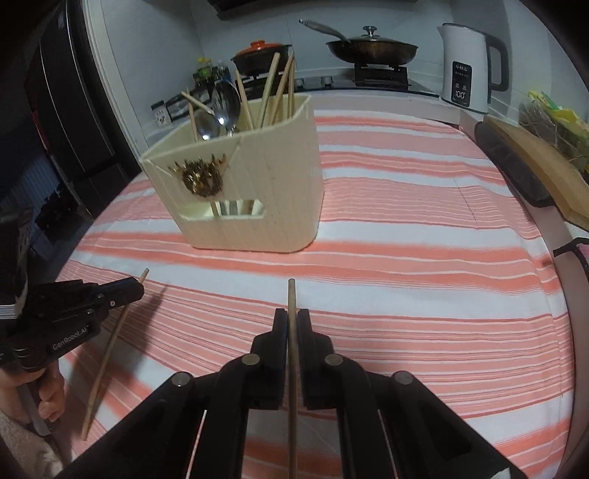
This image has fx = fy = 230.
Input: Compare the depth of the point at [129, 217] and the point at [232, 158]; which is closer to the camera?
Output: The point at [232, 158] sits closer.
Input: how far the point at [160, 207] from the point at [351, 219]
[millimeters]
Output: Estimated: 312 mm.
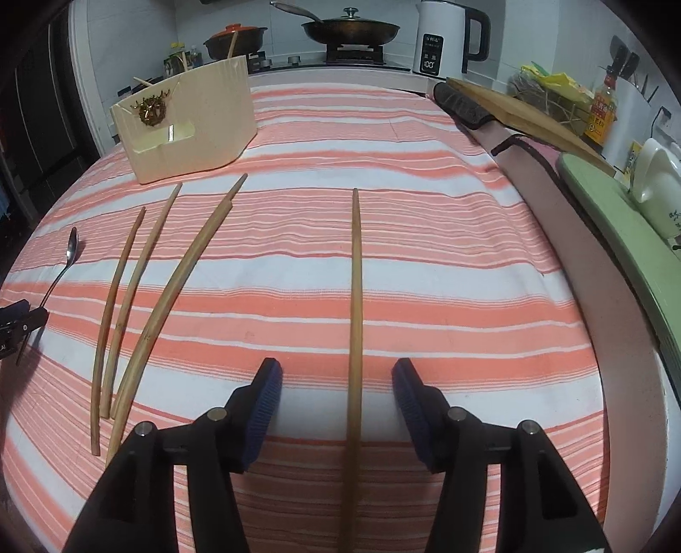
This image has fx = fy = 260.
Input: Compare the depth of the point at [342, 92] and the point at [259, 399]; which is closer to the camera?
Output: The point at [259, 399] sits closer.
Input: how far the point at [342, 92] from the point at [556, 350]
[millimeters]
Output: Estimated: 595 mm.
